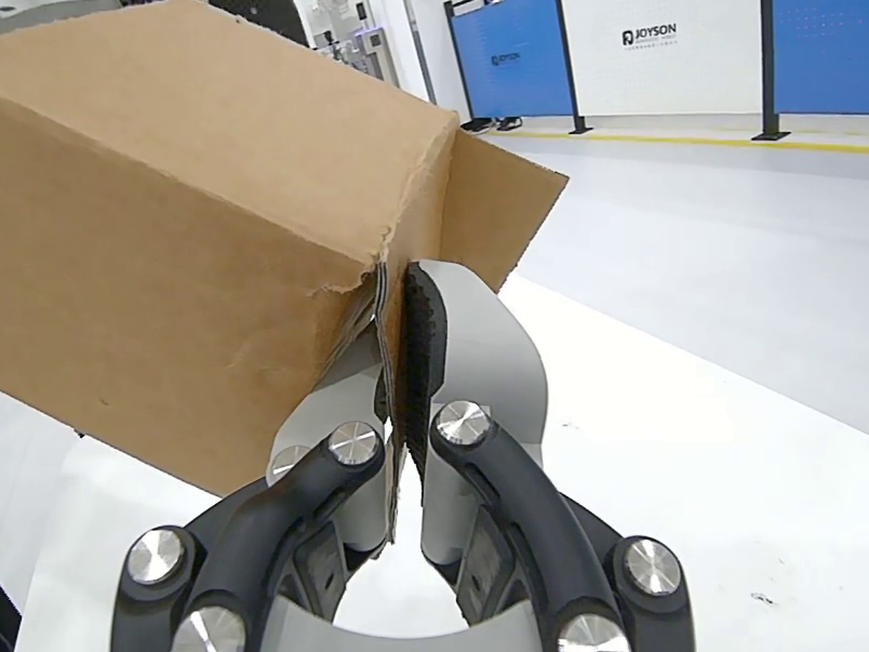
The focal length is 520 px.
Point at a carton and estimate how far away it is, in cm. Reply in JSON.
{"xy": [139, 202], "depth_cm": 8.6}
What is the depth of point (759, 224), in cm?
205.9
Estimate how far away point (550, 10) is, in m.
3.514
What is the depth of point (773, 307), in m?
1.585
